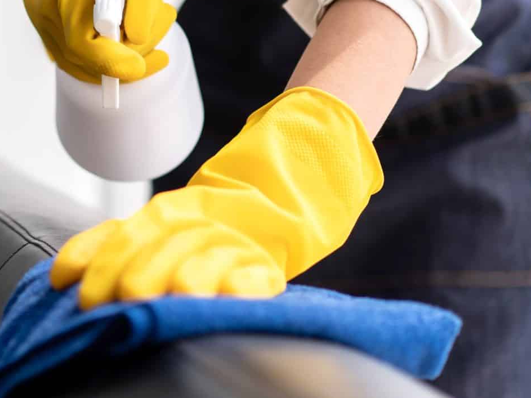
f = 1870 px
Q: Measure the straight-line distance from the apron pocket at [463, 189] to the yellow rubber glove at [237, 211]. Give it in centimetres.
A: 39.5
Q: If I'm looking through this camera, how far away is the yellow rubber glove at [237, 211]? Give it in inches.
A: 41.4
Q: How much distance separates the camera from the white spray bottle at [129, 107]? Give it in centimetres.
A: 122.0
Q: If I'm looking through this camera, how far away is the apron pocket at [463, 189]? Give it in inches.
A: 55.0
